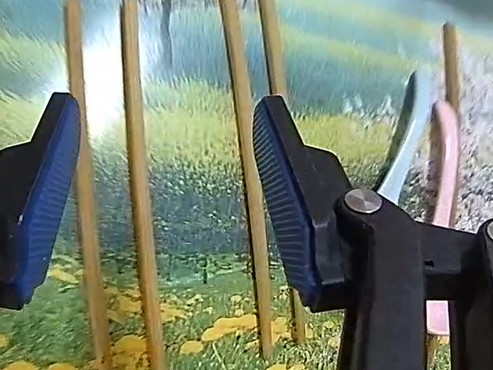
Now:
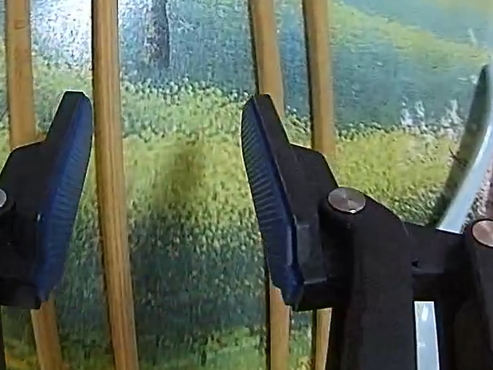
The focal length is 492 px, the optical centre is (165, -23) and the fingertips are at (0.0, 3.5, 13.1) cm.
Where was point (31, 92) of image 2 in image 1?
[83, 80]
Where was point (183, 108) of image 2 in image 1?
[182, 92]
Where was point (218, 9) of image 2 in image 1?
[203, 30]
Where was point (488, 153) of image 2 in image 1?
[417, 137]
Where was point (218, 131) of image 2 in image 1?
[206, 109]
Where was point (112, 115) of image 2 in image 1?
[136, 96]
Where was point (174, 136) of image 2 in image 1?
[176, 110]
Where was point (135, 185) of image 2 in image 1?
[152, 142]
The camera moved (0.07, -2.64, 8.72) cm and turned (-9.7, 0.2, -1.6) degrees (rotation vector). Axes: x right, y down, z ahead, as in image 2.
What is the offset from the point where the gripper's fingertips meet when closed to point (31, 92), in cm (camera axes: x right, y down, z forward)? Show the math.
Same point in image 1: (83, 80)
Lens distortion: small
With the camera's turn undone = (83, 80) rotated by (9.7, -0.2, 1.6) degrees = (81, -7)
Disparity in y = -7 - 92 = -99 px
Pixels from centre = -7 - (-23) = 16 px
Depth = (focal length · move down - pixels from centre · move ahead) / disparity = (492 · (-2.64) - 16 · 8.72) / (-99) = (-1298.88 - 139.52) / (-99) = -1438.4 / (-99) = 14.5 cm
Right of the camera ≈ -4.1 cm
Down from the camera ≈ 3.5 cm
Offset = (right, down, depth) - fingertips = (-4.1, 3.5, 14.5) - (0.0, 3.5, 13.1) = (-4.1, 0.0, 1.4) cm
If I closed now, would that point be between the fingertips? maybe
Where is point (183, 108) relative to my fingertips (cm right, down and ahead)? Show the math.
Same point in image 1: (182, 92)
Lens distortion: small
With the camera's turn undone = (182, 92) rotated by (9.7, -0.2, 1.6) degrees = (178, 7)
Disparity in y = 7 - 108 = -101 px
Pixels from centre = 7 - (-23) = 30 px
Depth = (focal length · move down - pixels from centre · move ahead) / disparity = (492 · (-2.64) - 30 · 8.72) / (-101) = (-1298.88 - 261.6) / (-101) = -1560.48 / (-101) = 15.5 cm
Right of the camera = (x - centre x) · depth / focal length = (183 - 165) · 15.5 / 492 = 0.6 cm
Down from the camera = (y - centre y) · depth / focal length = (108 - (-23)) · 15.5 / 492 = 4.1 cm
Offset = (right, down, depth) - fingertips = (0.6, 4.1, 15.5) - (0.0, 3.5, 13.1) = (0.6, 0.6, 2.4) cm
If I closed now, would that point be between the fingertips? no
